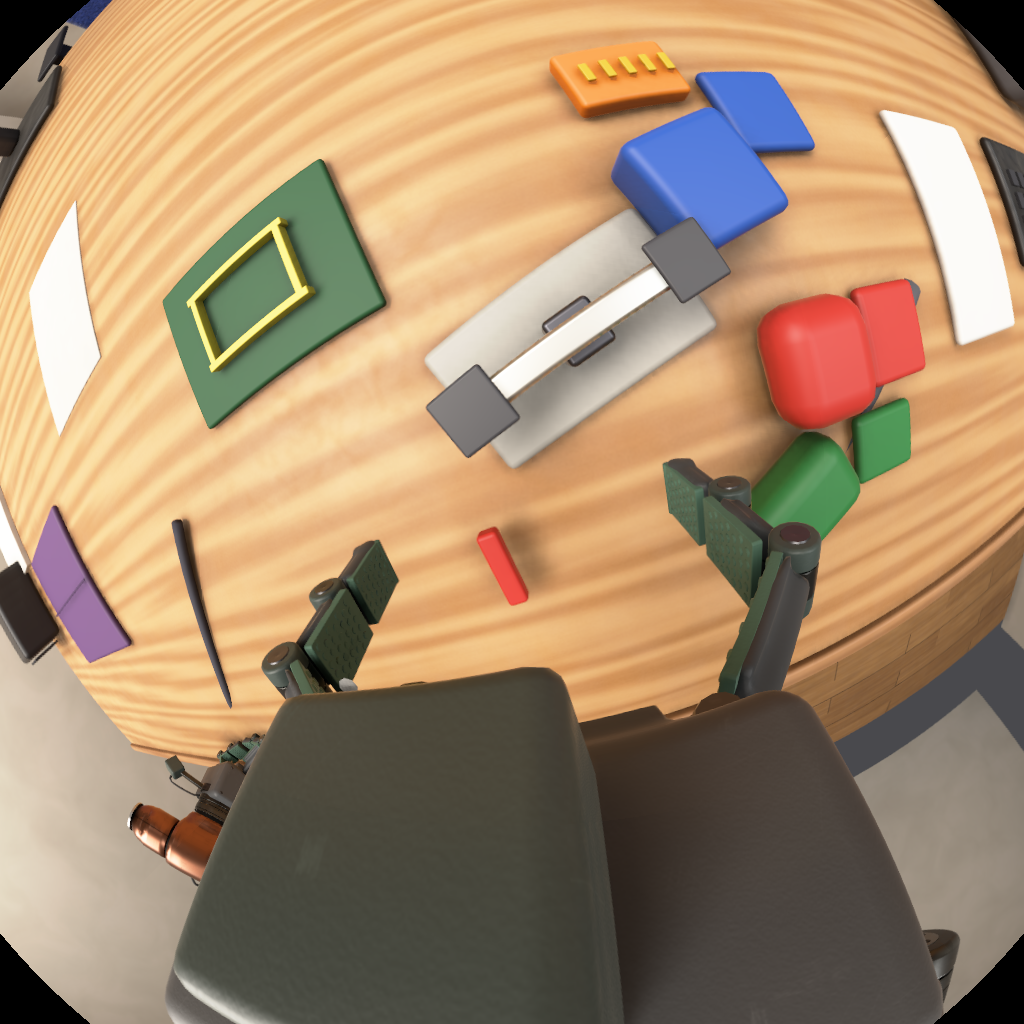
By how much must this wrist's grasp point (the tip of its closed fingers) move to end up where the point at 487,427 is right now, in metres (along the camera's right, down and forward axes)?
(-0.016, -0.048, 0.016)

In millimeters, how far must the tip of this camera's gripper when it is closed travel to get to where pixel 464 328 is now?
125

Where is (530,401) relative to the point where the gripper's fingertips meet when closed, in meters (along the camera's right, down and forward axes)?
(0.006, -0.072, 0.055)

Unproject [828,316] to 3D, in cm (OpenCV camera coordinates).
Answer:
(17.7, -10.9, 15.5)

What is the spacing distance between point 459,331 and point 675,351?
0.127 metres

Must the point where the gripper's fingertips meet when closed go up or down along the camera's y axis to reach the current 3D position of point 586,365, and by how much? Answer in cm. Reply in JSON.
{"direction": "up", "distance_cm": 9.2}

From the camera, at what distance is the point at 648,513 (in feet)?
0.848

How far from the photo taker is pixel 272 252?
0.646 ft

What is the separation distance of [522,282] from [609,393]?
0.082 metres

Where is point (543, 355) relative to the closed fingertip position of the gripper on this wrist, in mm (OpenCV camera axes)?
(10, -81, 4)

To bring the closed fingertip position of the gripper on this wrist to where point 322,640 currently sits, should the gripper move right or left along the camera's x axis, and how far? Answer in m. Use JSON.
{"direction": "left", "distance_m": 0.068}

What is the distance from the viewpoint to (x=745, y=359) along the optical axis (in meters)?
0.213

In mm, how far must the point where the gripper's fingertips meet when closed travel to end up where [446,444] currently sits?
105

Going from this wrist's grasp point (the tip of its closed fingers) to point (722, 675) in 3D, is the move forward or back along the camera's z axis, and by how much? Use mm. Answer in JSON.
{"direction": "back", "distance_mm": 108}

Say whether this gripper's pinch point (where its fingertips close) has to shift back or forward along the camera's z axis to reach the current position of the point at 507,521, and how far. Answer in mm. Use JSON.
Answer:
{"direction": "forward", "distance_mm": 96}

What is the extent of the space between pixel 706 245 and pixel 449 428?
0.156 metres

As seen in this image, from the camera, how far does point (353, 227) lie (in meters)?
0.198

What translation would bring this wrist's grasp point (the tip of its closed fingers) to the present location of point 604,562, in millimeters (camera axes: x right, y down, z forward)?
(60, 28, 103)

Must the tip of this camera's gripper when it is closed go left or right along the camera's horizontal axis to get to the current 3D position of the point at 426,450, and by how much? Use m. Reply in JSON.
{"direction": "left", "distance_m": 0.060}

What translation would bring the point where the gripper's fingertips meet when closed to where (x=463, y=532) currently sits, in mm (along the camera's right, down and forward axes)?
(-38, 7, 102)
